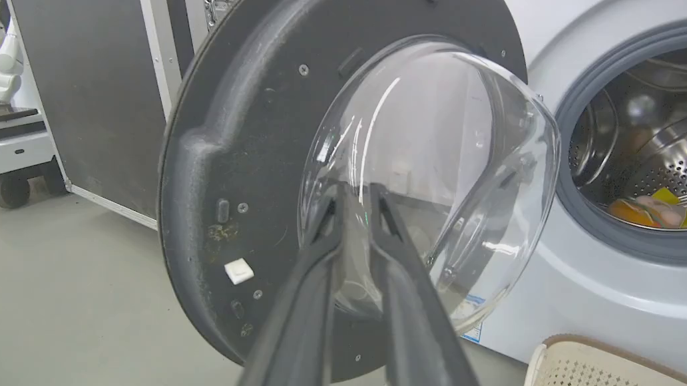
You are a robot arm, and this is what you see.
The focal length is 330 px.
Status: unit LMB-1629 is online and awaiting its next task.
Q1. I want to know how far pixel (196, 240) is from the camera. [millimeters]
A1. The depth is 226 mm.

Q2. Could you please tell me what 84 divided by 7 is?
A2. 12

Q3. Along the viewing direction, how far away is pixel (662, 118)? [millimeters]
A3. Pixel (662, 118) sits about 654 mm away.

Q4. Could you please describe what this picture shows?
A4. A gripper's two fingers are in front of the open round door of a front-loading machine, with colourful items in its metal drum and a perforated basket nearby.

Q5. Could you estimate how far pixel (524, 306) is from the camera? [millimeters]
A5. 595 mm or so.

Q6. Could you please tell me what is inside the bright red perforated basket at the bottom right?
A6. The perforated basket at the bottom right is actually cream or beige, not bright red, and its contents aren't clear from here.

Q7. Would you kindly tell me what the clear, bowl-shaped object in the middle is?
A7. The glass of a washing machine door

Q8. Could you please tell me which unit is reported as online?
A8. LMB-1629

Q9. Order pixel (4, 188) and the door at (237, 107) by distance to the camera: which is closest?
A9. The door at (237, 107) is closer.

